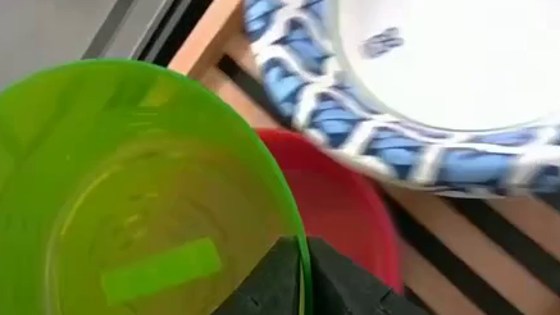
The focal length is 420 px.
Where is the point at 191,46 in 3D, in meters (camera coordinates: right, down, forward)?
(-0.056, -0.069, 0.261)

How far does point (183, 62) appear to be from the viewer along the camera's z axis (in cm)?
26.2

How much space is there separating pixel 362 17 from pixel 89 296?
17.8 centimetres

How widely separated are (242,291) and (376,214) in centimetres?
14.3

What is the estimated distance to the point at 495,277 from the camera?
0.192 metres

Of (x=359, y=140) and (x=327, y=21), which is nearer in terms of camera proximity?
(x=359, y=140)

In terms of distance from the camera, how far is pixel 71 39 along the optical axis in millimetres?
1608

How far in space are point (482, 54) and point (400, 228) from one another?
0.091 metres

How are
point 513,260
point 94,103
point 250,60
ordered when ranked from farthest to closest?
point 250,60, point 513,260, point 94,103

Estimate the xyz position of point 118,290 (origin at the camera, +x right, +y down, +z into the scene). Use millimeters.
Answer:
(-59, 48, 146)

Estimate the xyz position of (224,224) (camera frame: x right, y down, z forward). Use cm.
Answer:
(-1.9, 2.3, 14.0)

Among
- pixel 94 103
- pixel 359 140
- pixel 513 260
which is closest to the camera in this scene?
pixel 94 103

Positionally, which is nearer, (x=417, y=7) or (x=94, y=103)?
(x=94, y=103)

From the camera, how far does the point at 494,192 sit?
14.3 cm

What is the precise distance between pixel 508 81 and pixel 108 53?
5.088 feet

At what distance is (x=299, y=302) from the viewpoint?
73 mm

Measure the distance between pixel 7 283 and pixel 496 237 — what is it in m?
0.205

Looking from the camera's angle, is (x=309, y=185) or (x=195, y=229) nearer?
(x=195, y=229)

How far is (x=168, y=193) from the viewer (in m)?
0.145

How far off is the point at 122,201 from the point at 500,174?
12.9 cm

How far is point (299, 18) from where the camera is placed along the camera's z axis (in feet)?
0.648

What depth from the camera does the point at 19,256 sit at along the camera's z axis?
0.478 ft

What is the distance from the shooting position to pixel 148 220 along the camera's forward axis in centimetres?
14.7
